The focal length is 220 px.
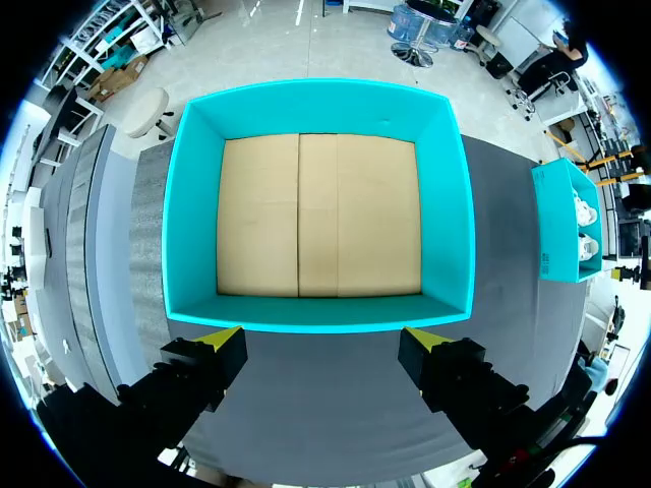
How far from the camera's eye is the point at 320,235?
342 millimetres

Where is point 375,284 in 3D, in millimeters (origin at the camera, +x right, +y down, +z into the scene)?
(85, 57, 340)

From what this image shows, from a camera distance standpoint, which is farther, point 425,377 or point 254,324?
point 254,324

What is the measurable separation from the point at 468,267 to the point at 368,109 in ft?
0.84

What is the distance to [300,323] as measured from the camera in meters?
0.21

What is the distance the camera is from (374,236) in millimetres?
342

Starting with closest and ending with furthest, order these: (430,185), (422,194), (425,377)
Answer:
(425,377) → (430,185) → (422,194)

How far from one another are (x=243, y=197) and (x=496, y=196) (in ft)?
1.69

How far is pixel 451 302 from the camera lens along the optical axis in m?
0.25

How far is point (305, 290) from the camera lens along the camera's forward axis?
0.34 meters

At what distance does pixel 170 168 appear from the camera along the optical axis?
0.21 meters

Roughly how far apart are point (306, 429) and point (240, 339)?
429 millimetres

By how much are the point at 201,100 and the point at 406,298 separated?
16.98 inches

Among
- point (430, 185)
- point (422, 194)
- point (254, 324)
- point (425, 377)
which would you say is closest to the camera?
point (425, 377)

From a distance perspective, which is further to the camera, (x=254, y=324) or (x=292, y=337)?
(x=292, y=337)

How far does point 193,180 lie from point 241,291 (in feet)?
0.64

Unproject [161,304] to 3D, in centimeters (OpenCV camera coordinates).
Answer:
(-33.9, 11.5, 34.4)

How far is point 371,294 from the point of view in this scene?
1.116ft

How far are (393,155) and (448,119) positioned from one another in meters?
0.13

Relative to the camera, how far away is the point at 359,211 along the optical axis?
342 millimetres

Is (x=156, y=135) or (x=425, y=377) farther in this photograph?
(x=156, y=135)

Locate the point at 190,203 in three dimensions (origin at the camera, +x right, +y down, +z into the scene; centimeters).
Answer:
(-18.8, -6.4, 25.8)

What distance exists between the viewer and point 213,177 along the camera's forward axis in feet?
1.04
